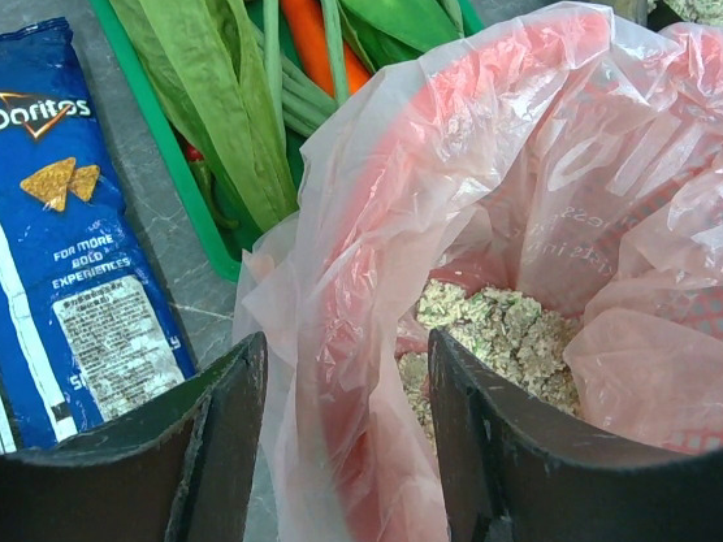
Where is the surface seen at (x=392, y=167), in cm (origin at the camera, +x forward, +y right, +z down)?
(14.7, 0.9, -3.0)

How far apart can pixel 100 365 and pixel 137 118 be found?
0.590 feet

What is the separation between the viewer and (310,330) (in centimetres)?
13.2

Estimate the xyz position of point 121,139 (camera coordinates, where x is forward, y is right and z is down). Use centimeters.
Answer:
(35.8, -17.0, -9.3)

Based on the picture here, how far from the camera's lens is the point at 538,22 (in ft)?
0.564

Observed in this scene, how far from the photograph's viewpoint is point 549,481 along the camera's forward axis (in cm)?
5.8

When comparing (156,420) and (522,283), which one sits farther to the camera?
(522,283)

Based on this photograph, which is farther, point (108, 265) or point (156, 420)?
point (108, 265)

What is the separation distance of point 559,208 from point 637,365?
0.101m

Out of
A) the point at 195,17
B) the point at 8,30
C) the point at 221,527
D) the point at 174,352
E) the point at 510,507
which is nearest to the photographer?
the point at 510,507

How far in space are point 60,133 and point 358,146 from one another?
0.255 metres

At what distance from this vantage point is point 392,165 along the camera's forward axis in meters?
0.147

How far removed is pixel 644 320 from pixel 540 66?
0.570 ft

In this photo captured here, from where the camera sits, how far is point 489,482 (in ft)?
0.270

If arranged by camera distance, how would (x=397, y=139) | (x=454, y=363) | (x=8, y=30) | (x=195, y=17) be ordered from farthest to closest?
(x=8, y=30), (x=195, y=17), (x=397, y=139), (x=454, y=363)

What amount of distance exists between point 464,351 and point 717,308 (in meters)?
0.199

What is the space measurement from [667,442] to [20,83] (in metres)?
0.436

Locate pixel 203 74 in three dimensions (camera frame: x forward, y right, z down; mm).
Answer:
(296, -92, -114)

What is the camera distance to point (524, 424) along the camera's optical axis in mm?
81

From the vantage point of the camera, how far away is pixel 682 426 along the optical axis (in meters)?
0.262

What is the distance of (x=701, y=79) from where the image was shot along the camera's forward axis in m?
0.193

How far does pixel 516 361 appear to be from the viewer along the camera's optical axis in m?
0.360

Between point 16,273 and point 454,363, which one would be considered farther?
point 16,273
